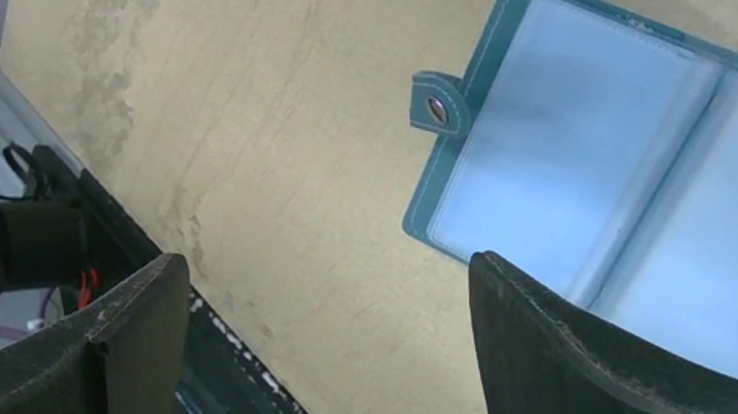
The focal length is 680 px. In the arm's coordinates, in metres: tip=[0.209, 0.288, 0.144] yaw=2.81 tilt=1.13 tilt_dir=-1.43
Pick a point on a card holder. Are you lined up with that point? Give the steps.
Card holder: at (684, 183)
Where the gripper would land if it went straight down: (578, 248)
Error right in the image ≈ 0.036 m
Error up in the image ≈ 0.021 m
Image right, in the arm's axes = (cos(yaw), sin(yaw)) = (cos(2.81), sin(2.81)) = (-0.946, 0.326)
Image up, in the arm's axes = (-sin(yaw), cos(yaw)) = (-0.326, -0.946)
Move = error right × image right + error up × image up = 0.036 × (-0.946, 0.326) + 0.021 × (-0.326, -0.946) = (-0.041, -0.008) m
New position = tip + move = (0.209, 0.288) + (-0.041, -0.008) = (0.168, 0.280) m
Length of the move = √((-0.041)² + (-0.008)²) = 0.042 m
Lined up (within 0.02 m)? 0.042 ≥ 0.02, so no
